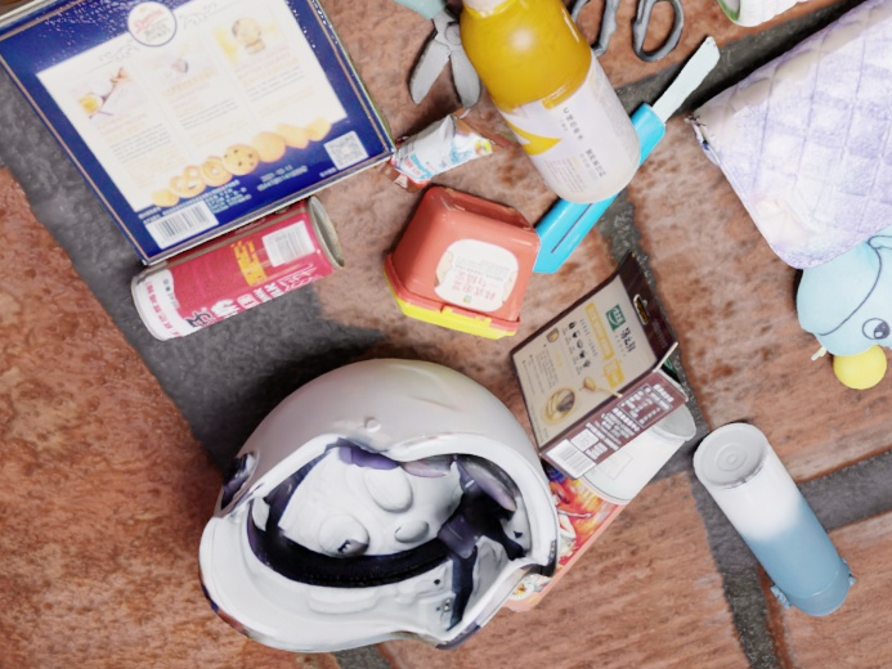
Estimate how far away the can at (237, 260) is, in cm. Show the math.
Opposite edges: (139, 315), (335, 230)
Real size parallel to the image plane ≈ 14.2 cm
Size in the image = √((335 - 139)² + (315 - 230)²) = 214 px
Focal length ≈ 1180 px
Depth = focal length × real size / size in the image = 1180 × 14.2 / 214 = 78.3 cm
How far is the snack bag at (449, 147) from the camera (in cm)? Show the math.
Opposite edges: (384, 173), (502, 122)
Real size parallel to the image plane ≈ 8.2 cm
Size in the image = √((502 - 384)² + (173 - 122)²) = 129 px
Depth = focal length × real size / size in the image = 1180 × 8.2 / 129 = 75.0 cm
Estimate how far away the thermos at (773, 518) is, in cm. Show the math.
Opposite edges: (714, 430), (834, 610)
Real size parallel to the image plane ≈ 18.5 cm
Size in the image = √((834 - 714)² + (610 - 430)²) = 216 px
Depth = focal length × real size / size in the image = 1180 × 18.5 / 216 = 101.1 cm
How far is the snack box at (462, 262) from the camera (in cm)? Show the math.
Opposite edges: (386, 257), (524, 297)
Real size parallel to the image plane ≈ 9.7 cm
Size in the image = √((524 - 386)² + (297 - 257)²) = 144 px
Depth = focal length × real size / size in the image = 1180 × 9.7 / 144 = 79.5 cm
